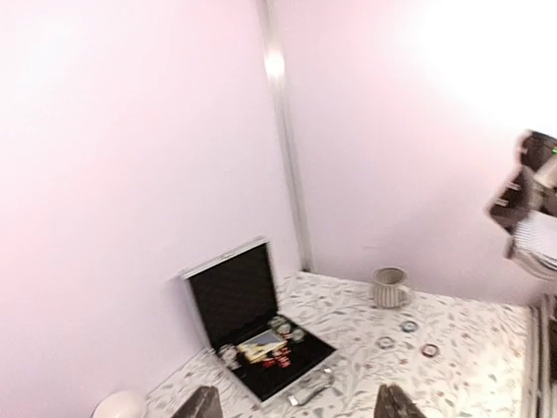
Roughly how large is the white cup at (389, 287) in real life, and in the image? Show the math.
Physical span ~ 8.4 cm
Opposite edges: (372, 287), (406, 287)
Span in the image = 406 - 372 = 34 px
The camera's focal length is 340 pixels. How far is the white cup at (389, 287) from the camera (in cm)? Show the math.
Distance = focal length * physical span / span in the image = 340 * 8.4 / 34 = 84.0 cm
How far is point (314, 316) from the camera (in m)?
0.835
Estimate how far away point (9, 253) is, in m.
0.396
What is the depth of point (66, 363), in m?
0.480
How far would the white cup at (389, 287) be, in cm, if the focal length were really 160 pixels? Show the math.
Distance = focal length * physical span / span in the image = 160 * 8.4 / 34 = 39.5 cm
